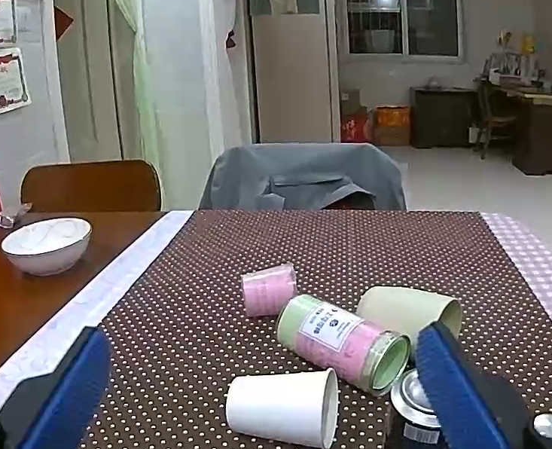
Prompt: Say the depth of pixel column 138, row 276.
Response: Approximately 27.7 in.

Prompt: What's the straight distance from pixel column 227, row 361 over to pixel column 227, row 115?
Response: Approximately 92.1 in.

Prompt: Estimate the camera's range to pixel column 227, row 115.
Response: Approximately 105.9 in.

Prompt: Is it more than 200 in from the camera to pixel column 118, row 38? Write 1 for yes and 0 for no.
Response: 0

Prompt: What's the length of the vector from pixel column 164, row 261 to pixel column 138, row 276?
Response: Approximately 2.3 in.

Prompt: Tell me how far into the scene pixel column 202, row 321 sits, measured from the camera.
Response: Approximately 22.8 in.

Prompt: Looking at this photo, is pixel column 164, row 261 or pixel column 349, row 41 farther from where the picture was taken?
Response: Pixel column 349, row 41.

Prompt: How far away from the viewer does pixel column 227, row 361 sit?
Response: Approximately 19.8 in.

